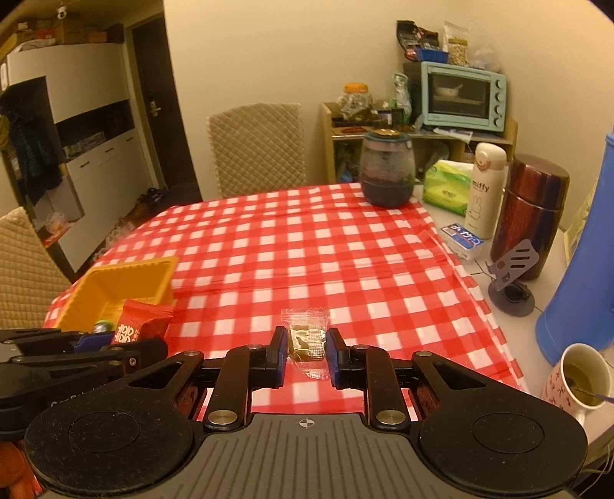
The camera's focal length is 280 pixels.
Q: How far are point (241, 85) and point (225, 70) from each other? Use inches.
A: roughly 4.9 in
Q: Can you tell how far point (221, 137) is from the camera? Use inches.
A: roughly 46.1 in
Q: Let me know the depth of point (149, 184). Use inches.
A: roughly 115.1 in
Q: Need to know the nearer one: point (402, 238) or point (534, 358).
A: point (534, 358)
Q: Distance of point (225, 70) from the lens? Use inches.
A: roughly 46.2 in
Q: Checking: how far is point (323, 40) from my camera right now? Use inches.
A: roughly 42.9 in
